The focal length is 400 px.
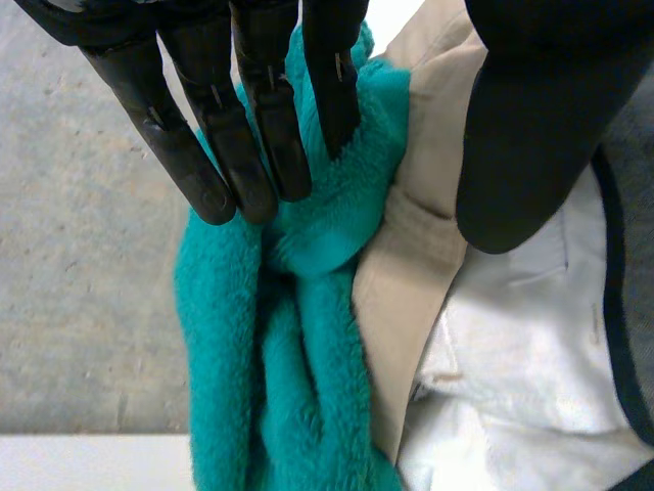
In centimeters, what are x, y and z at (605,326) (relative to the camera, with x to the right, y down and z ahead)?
(6.4, 1.8, 9.2)

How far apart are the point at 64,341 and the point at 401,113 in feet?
1.333

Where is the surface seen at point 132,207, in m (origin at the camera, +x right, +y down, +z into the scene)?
(-0.201, -0.043, 0.410)

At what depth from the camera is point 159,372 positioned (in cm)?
43.0

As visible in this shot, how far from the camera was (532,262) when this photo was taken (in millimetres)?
114

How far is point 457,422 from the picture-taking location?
13.9 centimetres

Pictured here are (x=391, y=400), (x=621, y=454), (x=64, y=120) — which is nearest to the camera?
(x=621, y=454)

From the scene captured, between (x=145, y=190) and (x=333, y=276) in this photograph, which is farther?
(x=145, y=190)

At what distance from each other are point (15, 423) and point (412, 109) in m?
0.460

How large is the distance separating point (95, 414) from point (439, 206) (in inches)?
17.12

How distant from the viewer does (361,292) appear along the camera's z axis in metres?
0.152

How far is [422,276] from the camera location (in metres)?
0.129

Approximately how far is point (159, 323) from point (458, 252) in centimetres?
38.6

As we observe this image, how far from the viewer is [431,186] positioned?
0.125 metres

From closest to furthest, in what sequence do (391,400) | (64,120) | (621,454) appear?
(621,454) → (391,400) → (64,120)

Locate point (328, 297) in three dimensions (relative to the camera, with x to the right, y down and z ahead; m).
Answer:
(0.000, 0.019, 0.156)

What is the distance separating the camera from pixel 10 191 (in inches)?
14.51

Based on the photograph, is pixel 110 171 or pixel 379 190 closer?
pixel 379 190

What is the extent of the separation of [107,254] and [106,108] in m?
0.145

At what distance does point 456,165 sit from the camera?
11.6 centimetres

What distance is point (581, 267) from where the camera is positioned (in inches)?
4.12

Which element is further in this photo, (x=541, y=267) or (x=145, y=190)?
(x=145, y=190)

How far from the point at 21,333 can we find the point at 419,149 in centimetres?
42.2
